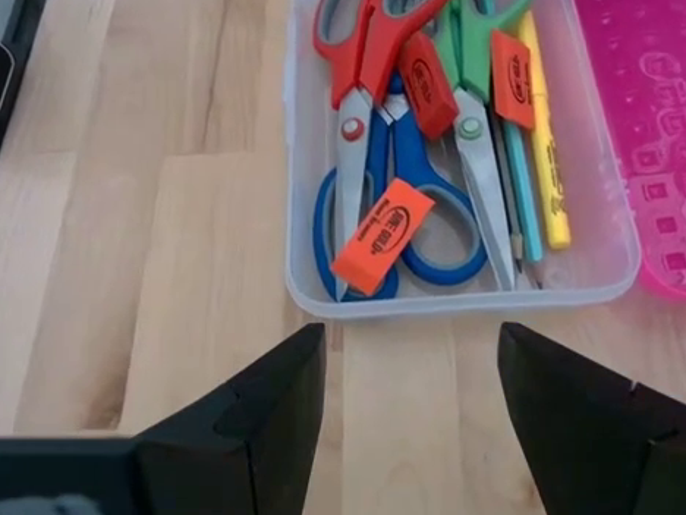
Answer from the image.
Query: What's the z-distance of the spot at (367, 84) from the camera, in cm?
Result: about 22.1 centimetres
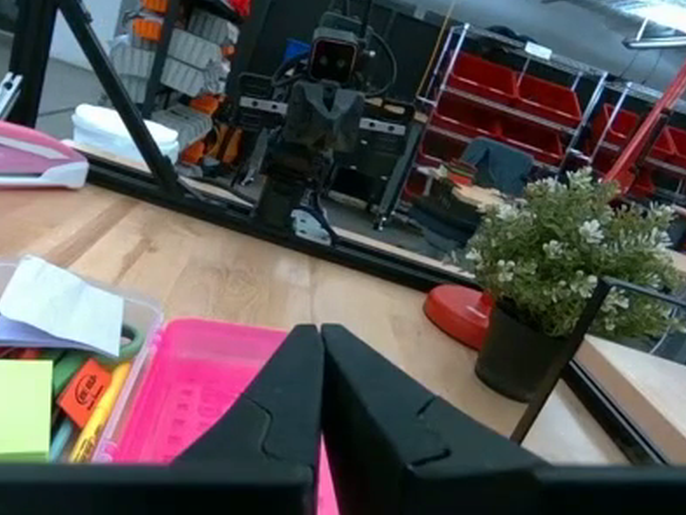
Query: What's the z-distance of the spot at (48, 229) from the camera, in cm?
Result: about 53.5 centimetres
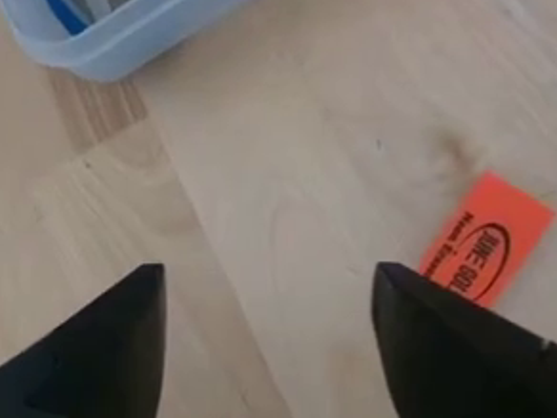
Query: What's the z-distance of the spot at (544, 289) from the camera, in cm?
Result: about 16.4 centimetres
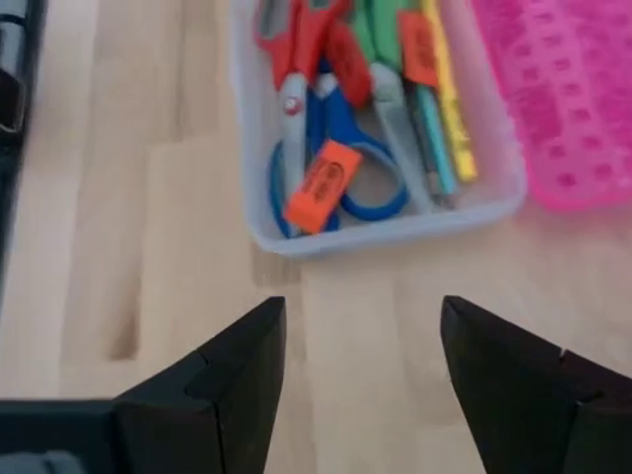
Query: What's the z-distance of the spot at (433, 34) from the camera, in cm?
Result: about 24.7 centimetres
